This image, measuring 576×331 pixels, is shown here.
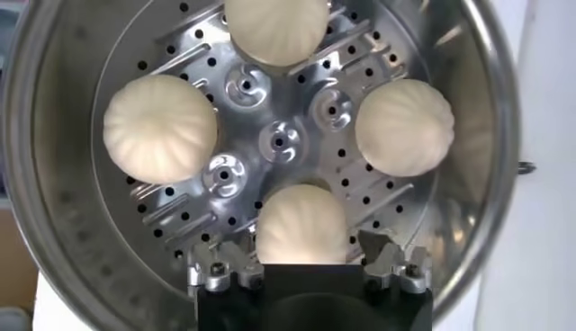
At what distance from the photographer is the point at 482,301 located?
0.426 m

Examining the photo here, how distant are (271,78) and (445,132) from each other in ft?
0.446

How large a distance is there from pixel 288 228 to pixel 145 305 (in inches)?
4.34

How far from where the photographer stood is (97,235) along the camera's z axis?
0.201 meters

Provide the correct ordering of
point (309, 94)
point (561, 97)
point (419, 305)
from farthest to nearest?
point (561, 97)
point (309, 94)
point (419, 305)

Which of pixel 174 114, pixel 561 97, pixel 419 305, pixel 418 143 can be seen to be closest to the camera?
pixel 419 305

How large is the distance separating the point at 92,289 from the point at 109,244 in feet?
0.141

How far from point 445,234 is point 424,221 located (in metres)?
0.030

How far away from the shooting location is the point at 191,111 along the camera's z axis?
0.194 metres

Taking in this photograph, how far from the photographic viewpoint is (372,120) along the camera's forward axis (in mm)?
227

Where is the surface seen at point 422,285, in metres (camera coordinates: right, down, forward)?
(0.064, 0.057, 0.145)

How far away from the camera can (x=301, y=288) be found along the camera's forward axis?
0.479 ft

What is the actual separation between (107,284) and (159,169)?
0.251ft

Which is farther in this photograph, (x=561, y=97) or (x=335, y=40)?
(x=561, y=97)

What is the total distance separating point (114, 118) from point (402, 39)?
22.2cm

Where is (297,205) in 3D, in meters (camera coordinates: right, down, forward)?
(0.005, 0.029, 0.238)

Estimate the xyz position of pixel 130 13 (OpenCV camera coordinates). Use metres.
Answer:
(-0.116, -0.111, 0.213)

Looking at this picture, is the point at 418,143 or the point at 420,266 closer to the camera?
the point at 420,266

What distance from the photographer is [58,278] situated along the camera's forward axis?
157 millimetres

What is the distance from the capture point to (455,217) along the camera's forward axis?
0.220 metres

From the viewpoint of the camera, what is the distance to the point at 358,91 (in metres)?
0.248

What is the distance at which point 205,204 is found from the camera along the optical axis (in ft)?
0.772

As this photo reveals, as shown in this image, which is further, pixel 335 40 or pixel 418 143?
pixel 335 40
